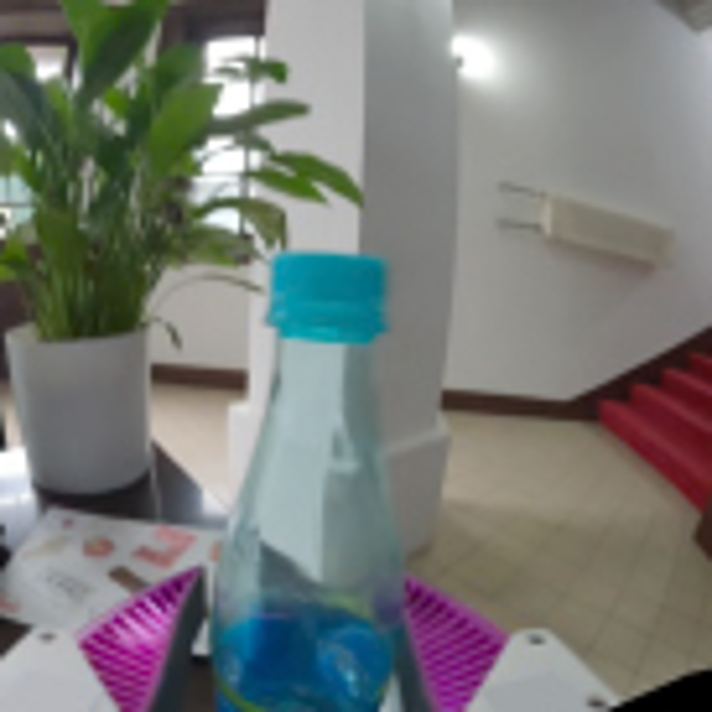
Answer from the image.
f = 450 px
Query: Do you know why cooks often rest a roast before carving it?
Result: Resting lets the juices settle back into the meat, so less runs out when it is cut.
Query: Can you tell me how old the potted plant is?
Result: I can't tell the plant's age from what I see.
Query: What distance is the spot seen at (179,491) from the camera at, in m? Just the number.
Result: 0.42
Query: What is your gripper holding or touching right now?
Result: A clear bottle with a turquoise cap.
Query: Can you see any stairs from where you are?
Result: Yes, there are red stairs on the right.
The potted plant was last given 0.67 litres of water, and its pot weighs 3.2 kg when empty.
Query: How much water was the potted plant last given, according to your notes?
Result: 0.67 litres
